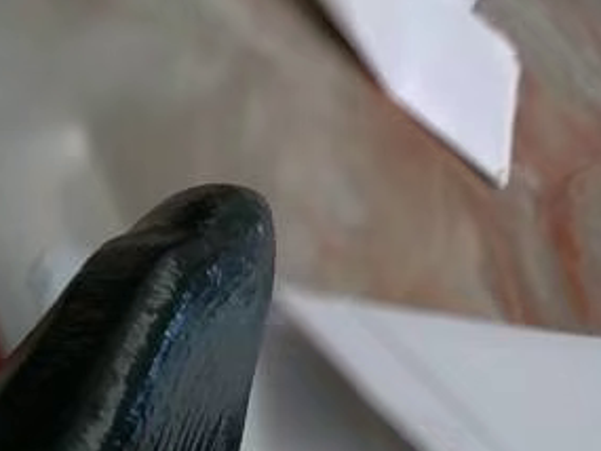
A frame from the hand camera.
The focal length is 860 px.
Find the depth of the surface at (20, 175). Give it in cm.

14.8cm

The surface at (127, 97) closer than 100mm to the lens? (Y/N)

N

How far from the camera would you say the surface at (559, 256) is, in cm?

30.9cm

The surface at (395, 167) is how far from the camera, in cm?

25.7cm

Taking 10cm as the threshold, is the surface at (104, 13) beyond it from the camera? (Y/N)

Y

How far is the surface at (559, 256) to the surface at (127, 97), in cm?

18.6cm

